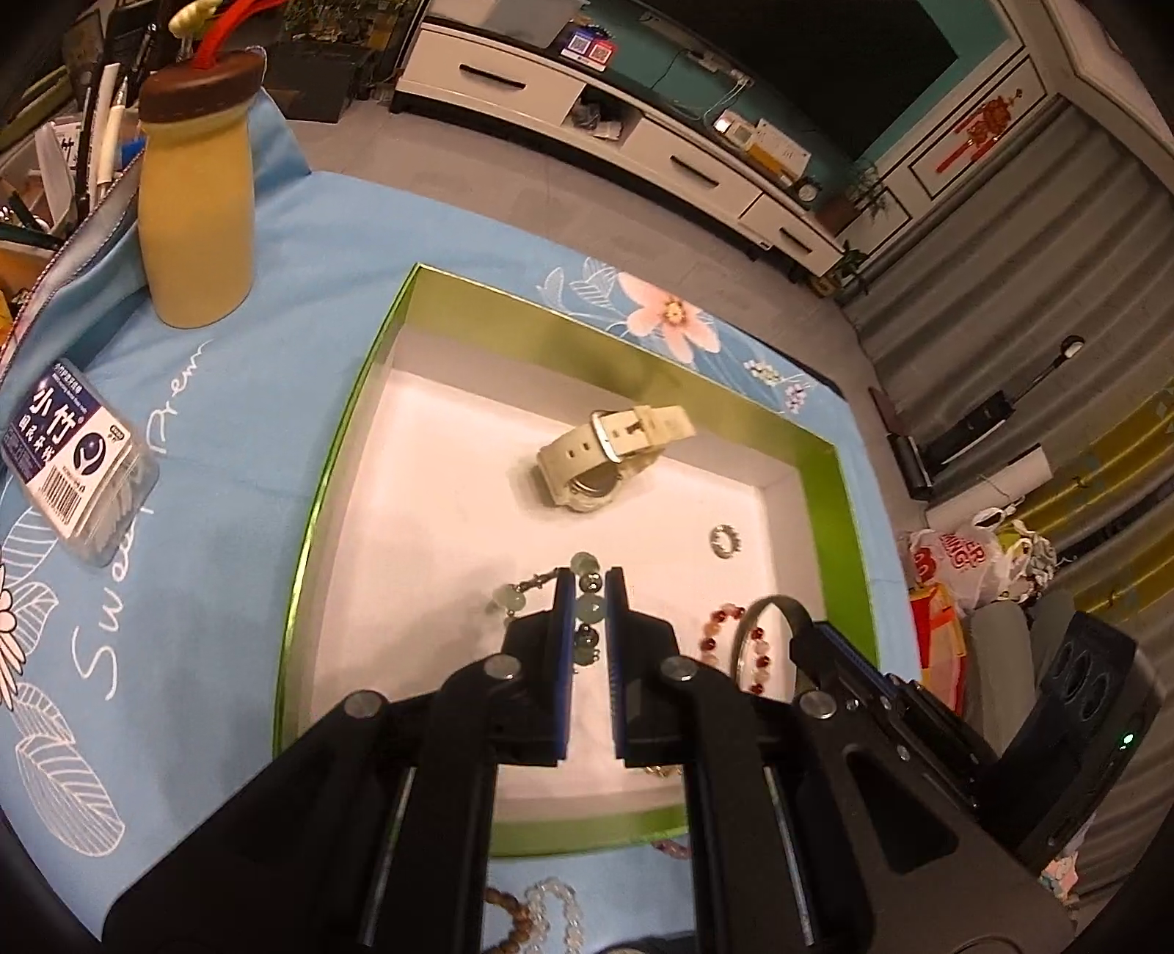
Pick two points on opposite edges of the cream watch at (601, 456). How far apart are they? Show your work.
Real size: about 8.0 cm
Edges: (547, 493), (680, 405)
Apparent size = sqrt((680 - 547)^2 + (493 - 405)^2) = 159 px
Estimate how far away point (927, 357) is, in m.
1.815
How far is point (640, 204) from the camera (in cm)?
155.0
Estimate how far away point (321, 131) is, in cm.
90.3
